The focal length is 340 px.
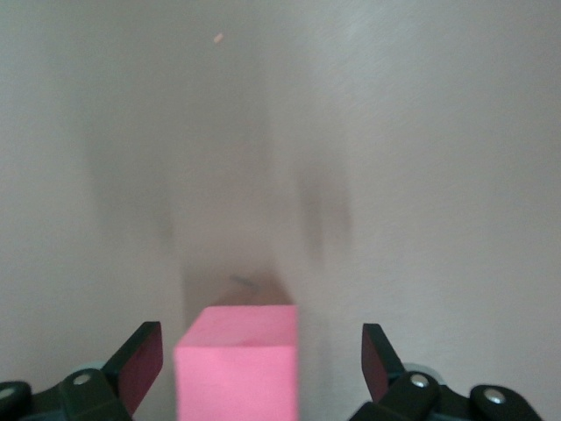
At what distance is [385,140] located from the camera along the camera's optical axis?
0.687 feet

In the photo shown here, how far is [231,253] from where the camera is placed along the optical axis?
0.221 meters

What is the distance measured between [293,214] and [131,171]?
0.358 feet

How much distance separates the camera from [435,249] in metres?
0.212

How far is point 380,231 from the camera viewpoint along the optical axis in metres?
0.213

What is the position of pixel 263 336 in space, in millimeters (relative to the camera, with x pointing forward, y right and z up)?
(178, -10, -64)

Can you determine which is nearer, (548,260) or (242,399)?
(242,399)

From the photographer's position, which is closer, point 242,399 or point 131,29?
point 242,399

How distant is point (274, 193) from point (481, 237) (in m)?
0.132

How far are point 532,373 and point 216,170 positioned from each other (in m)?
0.237

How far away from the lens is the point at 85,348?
232 millimetres

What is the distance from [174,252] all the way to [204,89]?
0.107m

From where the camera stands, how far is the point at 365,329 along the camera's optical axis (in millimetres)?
143

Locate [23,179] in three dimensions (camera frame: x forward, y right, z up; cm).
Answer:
(22.6, -17.5, 2.3)

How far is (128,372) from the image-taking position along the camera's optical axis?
119 mm

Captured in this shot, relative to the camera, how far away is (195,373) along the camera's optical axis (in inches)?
6.57

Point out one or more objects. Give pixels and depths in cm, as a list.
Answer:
- red block (237, 365): 16.5 cm
